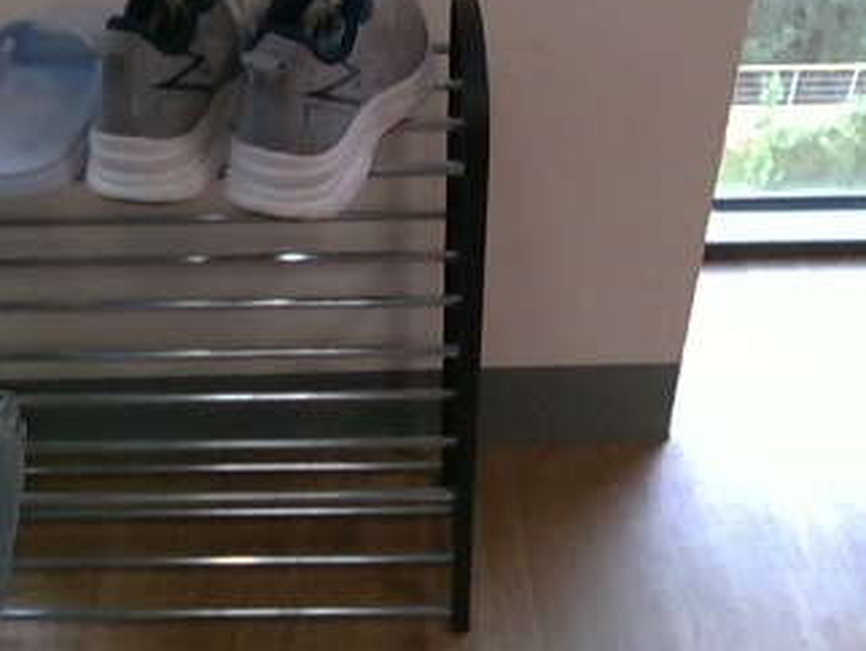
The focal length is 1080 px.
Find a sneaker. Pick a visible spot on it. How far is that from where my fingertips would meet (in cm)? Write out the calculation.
Where the fingertips would meet: pixel (466, 433), depth ≈ 10.0 cm
Sneaker: pixel (337, 60), depth ≈ 65.0 cm
Forward = object depth − fingertip depth = 65.0 − 10.0 = 55.0 cm
Right of the fingertips ≈ -3.5 cm
Down from the fingertips ≈ -10.3 cm
Distance = √(forward² + right² + down²) = √(55.0² + (-3.5)² + (-10.3)²) = 56.1 cm
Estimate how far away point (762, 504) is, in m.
1.05
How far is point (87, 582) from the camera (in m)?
0.96
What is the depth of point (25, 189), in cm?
66.2
